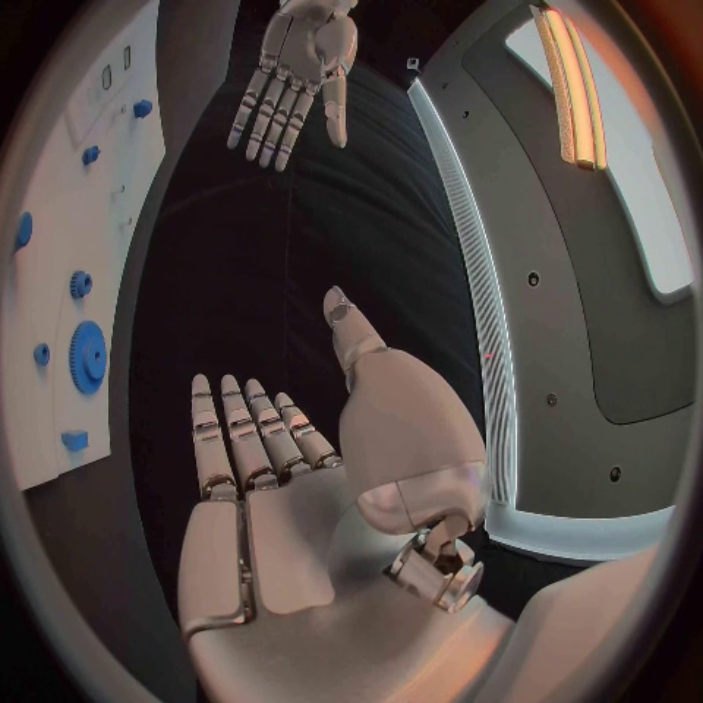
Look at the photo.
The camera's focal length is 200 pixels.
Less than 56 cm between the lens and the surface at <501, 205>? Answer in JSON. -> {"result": false}
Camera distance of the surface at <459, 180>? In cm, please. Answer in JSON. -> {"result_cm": 135}
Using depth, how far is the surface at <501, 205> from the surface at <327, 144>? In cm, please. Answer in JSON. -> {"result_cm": 130}
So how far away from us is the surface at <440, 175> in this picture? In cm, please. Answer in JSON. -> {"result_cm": 151}
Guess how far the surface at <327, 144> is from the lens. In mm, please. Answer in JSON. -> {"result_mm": 842}
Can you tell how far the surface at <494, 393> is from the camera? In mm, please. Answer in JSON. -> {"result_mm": 1113}
